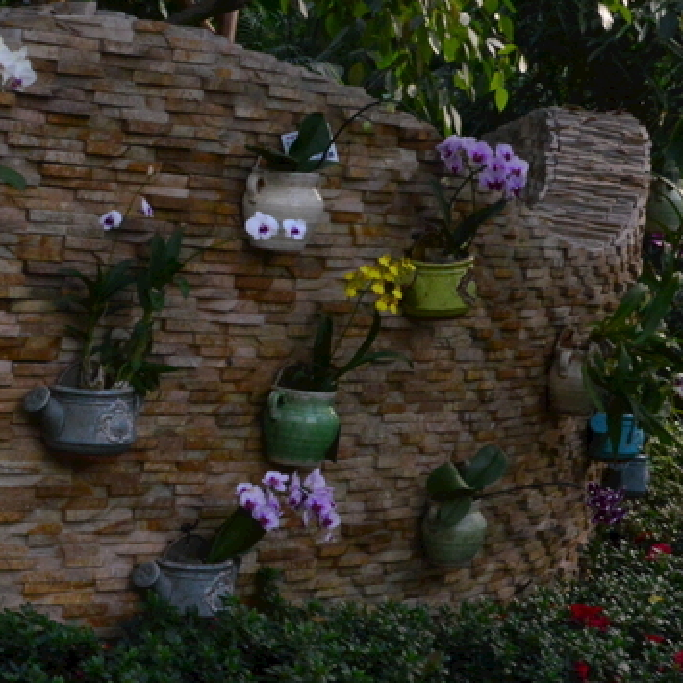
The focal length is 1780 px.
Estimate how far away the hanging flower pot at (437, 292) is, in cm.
691.4
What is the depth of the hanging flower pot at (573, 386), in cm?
765.2
